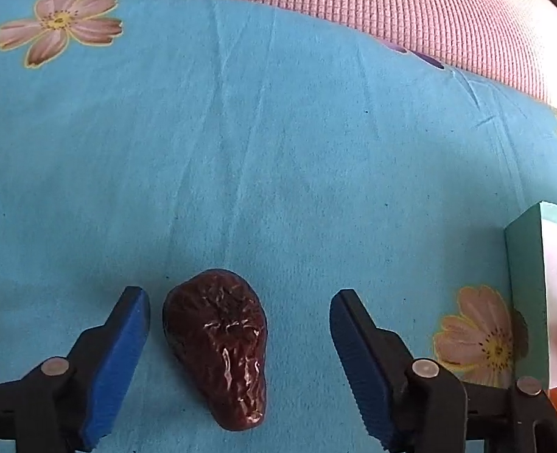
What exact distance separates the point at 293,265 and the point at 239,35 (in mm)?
145

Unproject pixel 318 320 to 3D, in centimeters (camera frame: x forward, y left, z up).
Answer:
(14.6, -1.6, -3.8)

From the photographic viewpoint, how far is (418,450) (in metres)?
0.057

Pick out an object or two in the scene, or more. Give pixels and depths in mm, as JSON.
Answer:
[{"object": "date", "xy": [218, 360], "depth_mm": 111}]

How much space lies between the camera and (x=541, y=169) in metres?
0.225

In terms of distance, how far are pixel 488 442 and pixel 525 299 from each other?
0.401 ft

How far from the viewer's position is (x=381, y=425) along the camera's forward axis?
0.074m

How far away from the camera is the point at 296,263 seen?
154mm

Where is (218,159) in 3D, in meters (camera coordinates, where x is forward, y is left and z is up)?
(0.166, 0.027, 0.030)

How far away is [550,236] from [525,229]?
3.9cm

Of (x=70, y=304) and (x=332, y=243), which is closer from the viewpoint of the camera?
(x=70, y=304)

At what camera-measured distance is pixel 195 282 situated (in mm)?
117

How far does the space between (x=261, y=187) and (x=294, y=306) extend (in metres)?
0.055

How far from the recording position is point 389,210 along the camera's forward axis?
177 millimetres

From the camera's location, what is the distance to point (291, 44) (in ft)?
0.697

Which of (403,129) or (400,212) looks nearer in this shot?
(400,212)

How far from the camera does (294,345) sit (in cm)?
14.0
